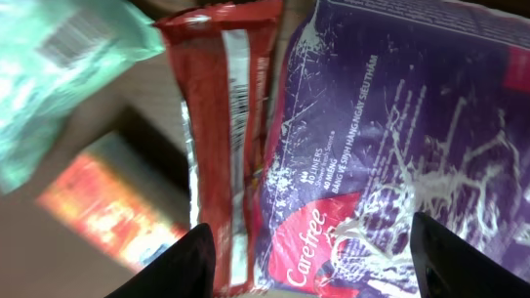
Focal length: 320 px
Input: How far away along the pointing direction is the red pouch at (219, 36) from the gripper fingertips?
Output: 57 millimeters
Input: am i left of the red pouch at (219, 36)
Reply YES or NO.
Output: NO
